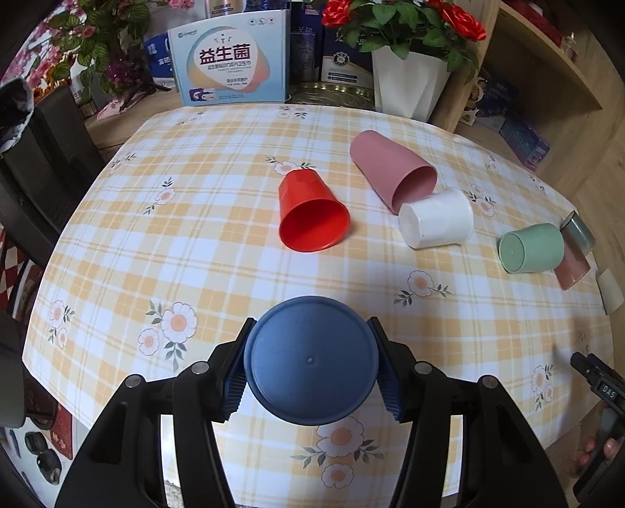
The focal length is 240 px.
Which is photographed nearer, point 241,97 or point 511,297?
point 511,297

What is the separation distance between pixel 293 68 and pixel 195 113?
0.294m

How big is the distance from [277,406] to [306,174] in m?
0.204

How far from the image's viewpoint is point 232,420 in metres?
0.157

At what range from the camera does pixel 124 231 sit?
24.1cm

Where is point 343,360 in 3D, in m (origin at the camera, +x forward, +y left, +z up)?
(0.082, -0.012, -0.037)

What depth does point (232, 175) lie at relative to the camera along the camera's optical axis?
29.2cm

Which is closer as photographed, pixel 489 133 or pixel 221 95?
pixel 221 95

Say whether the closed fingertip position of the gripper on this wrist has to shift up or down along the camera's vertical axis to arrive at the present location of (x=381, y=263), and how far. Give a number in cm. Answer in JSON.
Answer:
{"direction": "up", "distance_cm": 3.1}

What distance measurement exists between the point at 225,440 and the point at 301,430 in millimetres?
64

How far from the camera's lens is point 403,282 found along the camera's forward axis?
230 mm

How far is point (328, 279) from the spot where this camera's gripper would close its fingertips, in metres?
0.099

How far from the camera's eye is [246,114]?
38.6 centimetres

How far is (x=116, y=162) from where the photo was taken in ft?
1.036

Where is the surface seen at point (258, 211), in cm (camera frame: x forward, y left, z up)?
(26.3, 6.0, 5.4)

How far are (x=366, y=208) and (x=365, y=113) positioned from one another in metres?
0.263

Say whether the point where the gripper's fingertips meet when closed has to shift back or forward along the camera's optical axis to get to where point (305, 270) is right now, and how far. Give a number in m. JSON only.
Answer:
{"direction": "forward", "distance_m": 0.100}

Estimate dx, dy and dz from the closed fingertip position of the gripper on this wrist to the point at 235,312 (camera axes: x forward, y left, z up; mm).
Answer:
(74, 68, -12)

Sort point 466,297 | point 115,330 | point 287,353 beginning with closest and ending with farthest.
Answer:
point 287,353
point 115,330
point 466,297

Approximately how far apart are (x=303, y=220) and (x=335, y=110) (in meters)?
0.305

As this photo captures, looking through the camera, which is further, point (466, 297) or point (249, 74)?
point (249, 74)

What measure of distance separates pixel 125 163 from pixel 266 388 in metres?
0.453

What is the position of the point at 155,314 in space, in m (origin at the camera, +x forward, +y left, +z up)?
(0.195, 0.152, -0.054)

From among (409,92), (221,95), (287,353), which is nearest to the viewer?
(287,353)

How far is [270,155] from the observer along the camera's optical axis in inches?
12.46

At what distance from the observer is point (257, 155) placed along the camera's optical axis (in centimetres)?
31.6

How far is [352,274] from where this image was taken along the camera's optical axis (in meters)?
0.231
